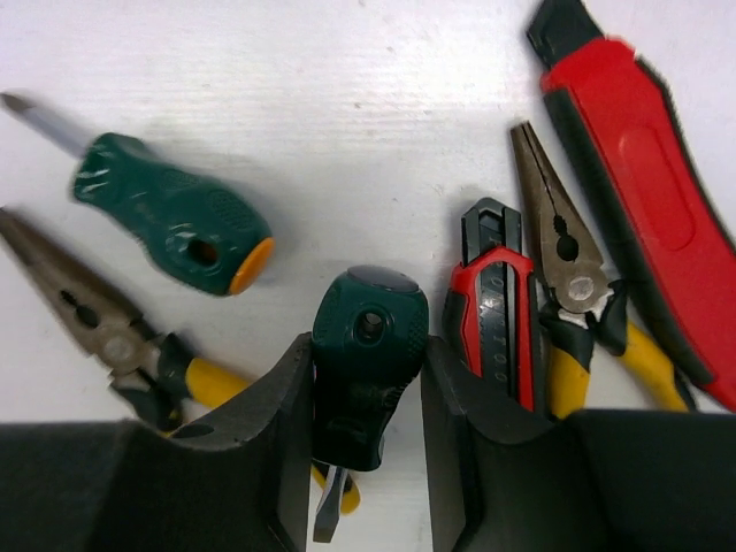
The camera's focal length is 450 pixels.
- the point at (x=135, y=244) depth value: 158 mm
- the green screwdriver located at (x=362, y=357) depth: 126 mm
- distance camera to the point at (x=606, y=308): 160 mm
- the point at (x=458, y=478) observed depth: 78 mm
- depth of the point at (x=60, y=92): 146 mm
